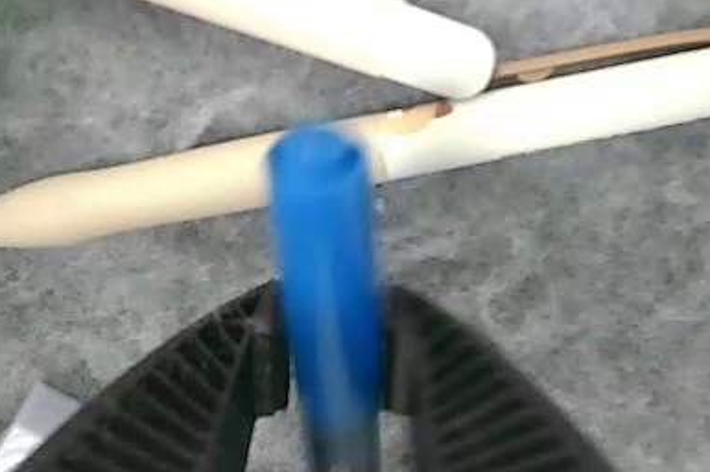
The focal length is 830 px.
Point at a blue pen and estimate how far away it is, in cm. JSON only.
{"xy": [319, 190], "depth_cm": 10.8}
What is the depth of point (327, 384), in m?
0.12
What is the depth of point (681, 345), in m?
0.15
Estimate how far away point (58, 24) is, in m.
0.13
